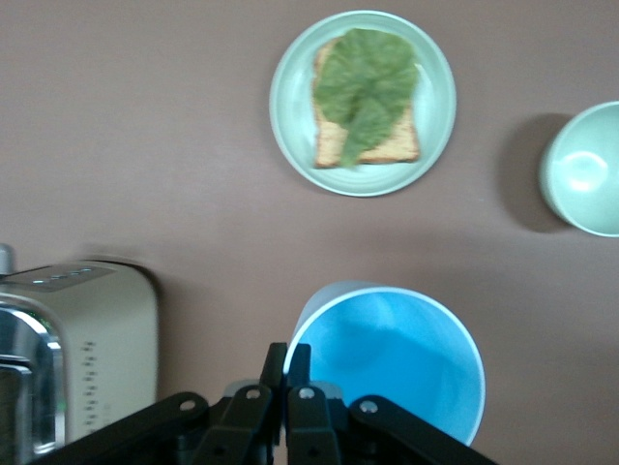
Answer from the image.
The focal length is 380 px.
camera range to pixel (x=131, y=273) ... 42.4 centimeters.
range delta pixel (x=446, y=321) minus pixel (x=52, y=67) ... -29.1 centimeters.
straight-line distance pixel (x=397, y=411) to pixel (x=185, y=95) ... 43.4 centimeters.
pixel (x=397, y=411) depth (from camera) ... 10.8 centimeters.
